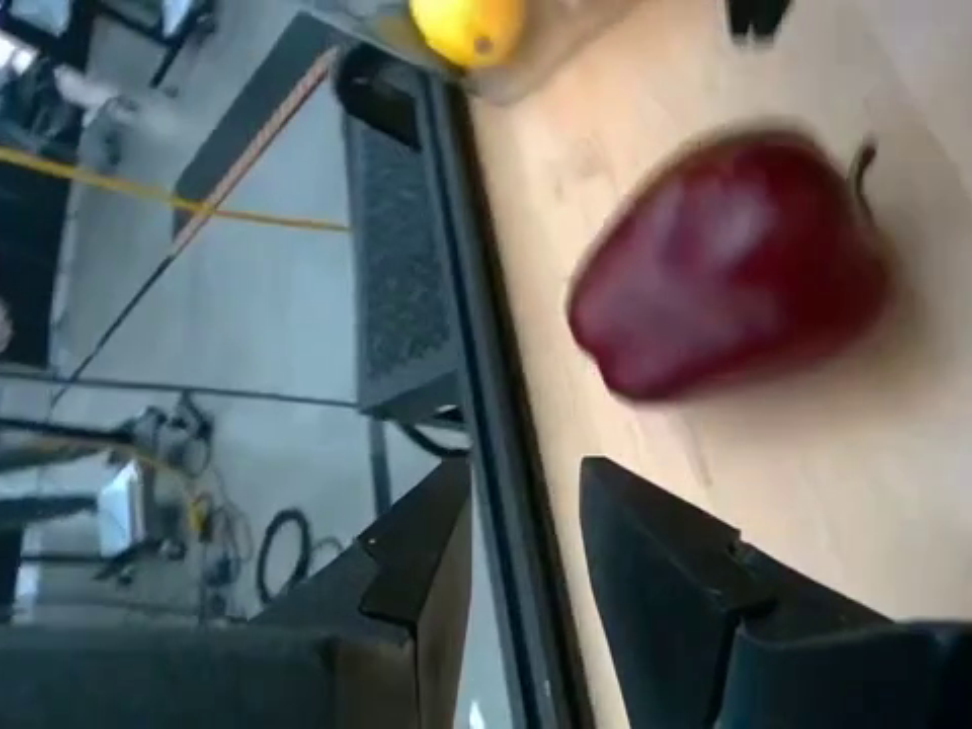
The span of the dark red apple from edge to edge is 7.8 centimeters.
